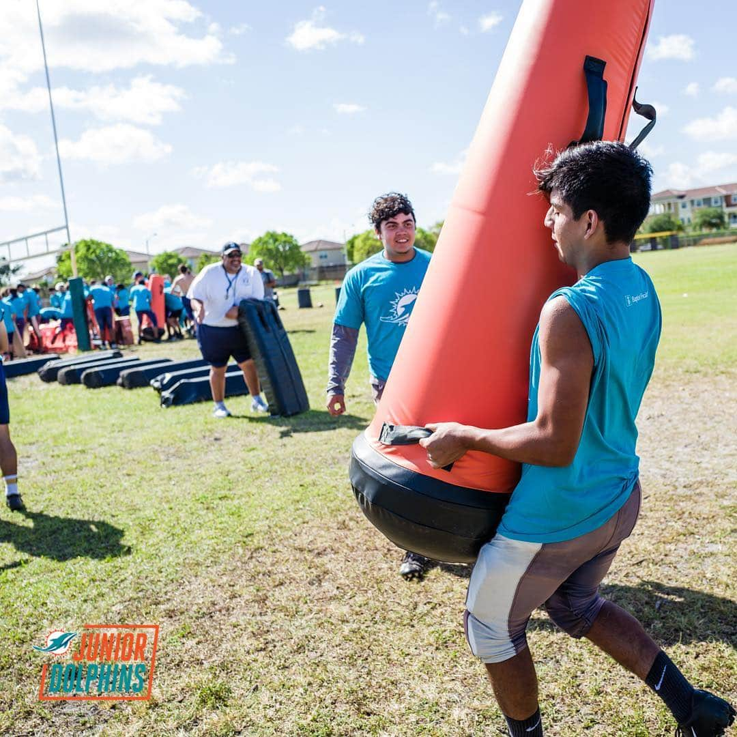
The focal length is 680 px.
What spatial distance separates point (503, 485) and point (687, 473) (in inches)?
148

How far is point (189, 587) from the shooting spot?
13.3 ft

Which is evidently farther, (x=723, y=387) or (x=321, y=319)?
(x=321, y=319)

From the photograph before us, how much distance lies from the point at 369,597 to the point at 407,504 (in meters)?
1.77

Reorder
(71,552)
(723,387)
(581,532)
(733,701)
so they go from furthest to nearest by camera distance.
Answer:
(723,387) → (71,552) → (733,701) → (581,532)

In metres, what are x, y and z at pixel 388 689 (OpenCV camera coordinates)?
(0.09, 1.40, 2.98)

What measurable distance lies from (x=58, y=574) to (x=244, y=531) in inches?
47.7

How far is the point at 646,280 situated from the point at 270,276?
18444mm

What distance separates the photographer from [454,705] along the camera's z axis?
285 cm

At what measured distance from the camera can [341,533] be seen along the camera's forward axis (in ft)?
15.4

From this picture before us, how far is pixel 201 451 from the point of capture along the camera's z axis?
281 inches

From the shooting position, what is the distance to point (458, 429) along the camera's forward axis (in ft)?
6.81

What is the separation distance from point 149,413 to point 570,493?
8150 mm

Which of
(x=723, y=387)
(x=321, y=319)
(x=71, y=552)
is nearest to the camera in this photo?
(x=71, y=552)

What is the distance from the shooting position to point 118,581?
4.18m

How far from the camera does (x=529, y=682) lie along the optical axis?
7.06 feet

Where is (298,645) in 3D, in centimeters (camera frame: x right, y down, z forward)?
(-34, 137, 336)

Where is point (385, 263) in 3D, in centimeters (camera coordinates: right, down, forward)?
(11, -67, 435)

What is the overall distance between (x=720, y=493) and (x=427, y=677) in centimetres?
295

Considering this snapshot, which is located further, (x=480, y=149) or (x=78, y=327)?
(x=78, y=327)

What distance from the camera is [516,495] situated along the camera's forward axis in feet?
6.87

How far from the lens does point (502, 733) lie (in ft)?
8.71

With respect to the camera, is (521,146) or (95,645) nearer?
(521,146)
